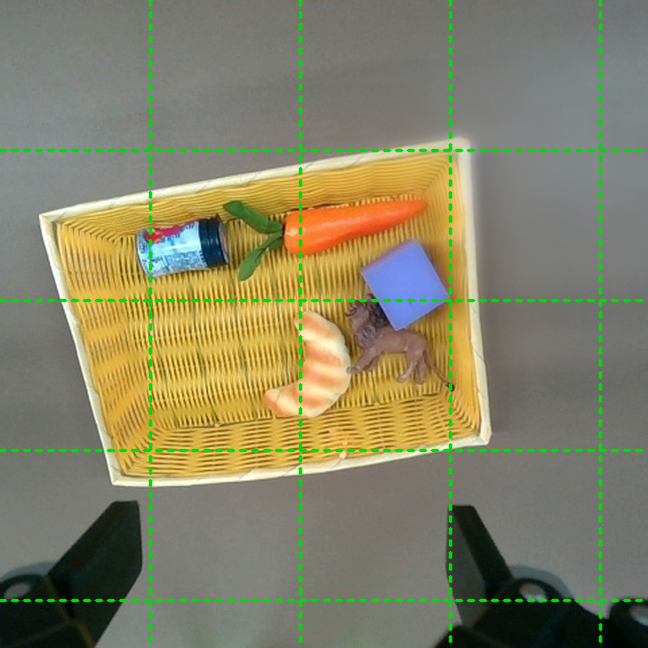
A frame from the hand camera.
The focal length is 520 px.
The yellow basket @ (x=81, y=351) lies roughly 16.3 in from the fingertips.
